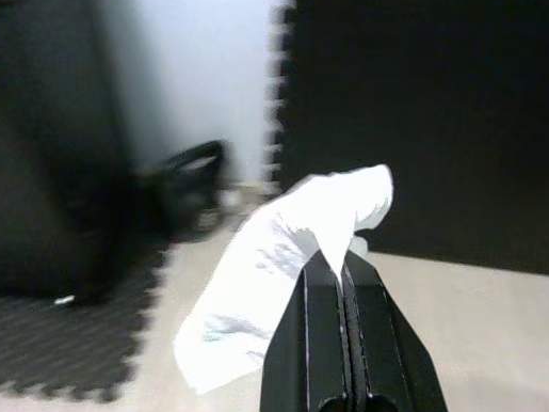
Input: For the log: distance between the point at (507, 333) and the crumpled white tissue at (277, 269), in cm? Round it.
Output: 92
Input: How far are the point at (544, 209) and the point at (196, 172) from each other, in cm? Round it.
Output: 72
Input: Which is the closer of the two, the crumpled white tissue at (277, 269) or the point at (305, 288)?
Output: point at (305, 288)
Input: Depth estimate for the point at (196, 172), please. (in cm) Round it.
Output: 94
